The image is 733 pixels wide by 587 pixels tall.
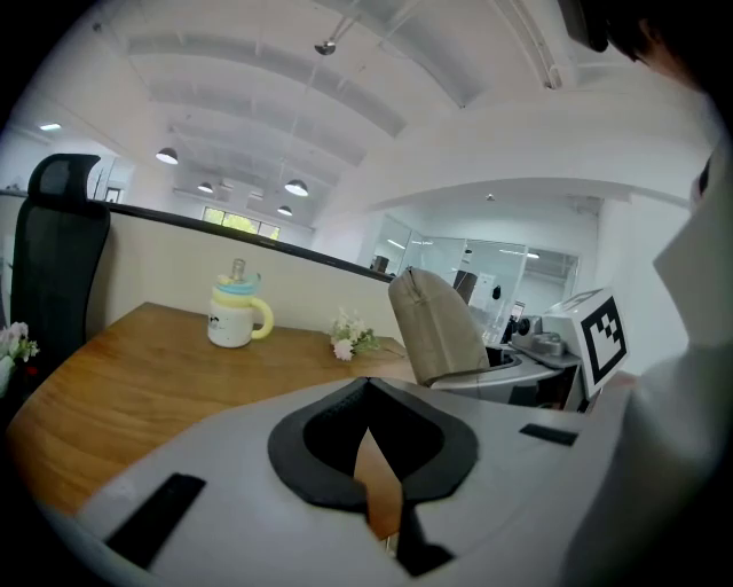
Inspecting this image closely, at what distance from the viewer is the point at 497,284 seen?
2634mm

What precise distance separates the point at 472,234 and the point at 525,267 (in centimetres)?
118.9

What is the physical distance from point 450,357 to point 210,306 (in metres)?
0.492

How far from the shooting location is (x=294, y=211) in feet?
17.787

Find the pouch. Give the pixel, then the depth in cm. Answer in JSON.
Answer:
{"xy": [435, 326], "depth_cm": 11.7}

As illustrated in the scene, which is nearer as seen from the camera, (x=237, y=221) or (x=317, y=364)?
(x=317, y=364)

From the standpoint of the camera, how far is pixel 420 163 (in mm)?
2012

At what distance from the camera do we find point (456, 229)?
3323mm

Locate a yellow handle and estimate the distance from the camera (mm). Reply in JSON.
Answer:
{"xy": [267, 319], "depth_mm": 393}

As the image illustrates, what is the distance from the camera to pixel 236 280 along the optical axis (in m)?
0.360

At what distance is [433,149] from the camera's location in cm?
184.6

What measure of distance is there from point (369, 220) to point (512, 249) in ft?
9.024

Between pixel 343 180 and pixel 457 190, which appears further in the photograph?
pixel 343 180

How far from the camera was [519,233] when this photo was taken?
7.681 feet

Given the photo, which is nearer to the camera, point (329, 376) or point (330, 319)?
point (329, 376)

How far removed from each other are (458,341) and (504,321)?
328.6cm

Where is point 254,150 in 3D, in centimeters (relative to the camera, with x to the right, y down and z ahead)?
(-284.1, -356.1, 313.7)

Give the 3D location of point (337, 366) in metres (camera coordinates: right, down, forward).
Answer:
(-0.085, 0.209, 0.458)

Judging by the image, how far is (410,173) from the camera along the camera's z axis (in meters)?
2.160
